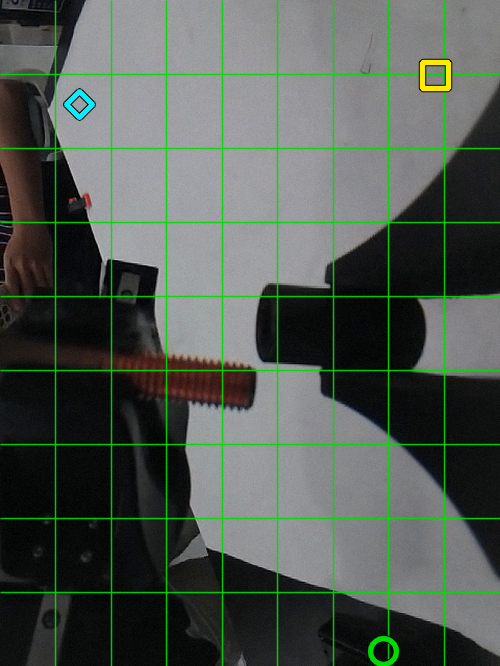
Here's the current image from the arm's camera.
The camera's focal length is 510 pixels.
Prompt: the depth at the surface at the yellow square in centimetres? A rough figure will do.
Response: 24 cm

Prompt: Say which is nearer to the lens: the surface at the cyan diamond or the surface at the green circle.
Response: the surface at the green circle

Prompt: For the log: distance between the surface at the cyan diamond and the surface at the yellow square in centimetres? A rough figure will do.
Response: 43 cm

